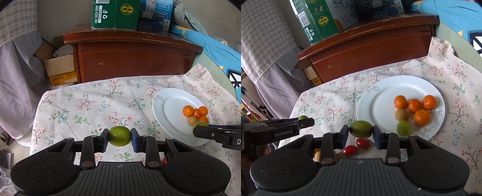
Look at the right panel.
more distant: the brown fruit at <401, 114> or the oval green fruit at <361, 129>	the brown fruit
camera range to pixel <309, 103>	39 cm
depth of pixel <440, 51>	24 cm
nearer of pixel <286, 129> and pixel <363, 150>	pixel <286, 129>
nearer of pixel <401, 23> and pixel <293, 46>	pixel <401, 23>
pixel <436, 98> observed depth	21 cm
